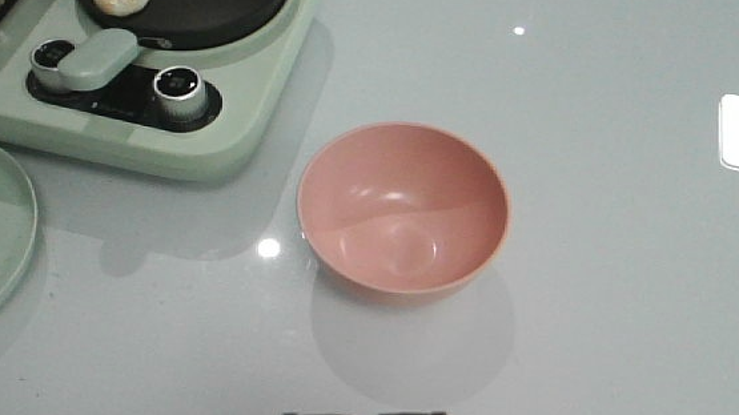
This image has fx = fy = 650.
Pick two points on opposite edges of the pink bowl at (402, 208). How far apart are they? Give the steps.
True size ≈ 13.2 cm
Opposite edges: (298, 208), (507, 208)
Size in pixels = 507 - 298 = 209 px
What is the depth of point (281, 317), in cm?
43.1
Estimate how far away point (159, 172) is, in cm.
44.4
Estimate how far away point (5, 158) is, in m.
0.46
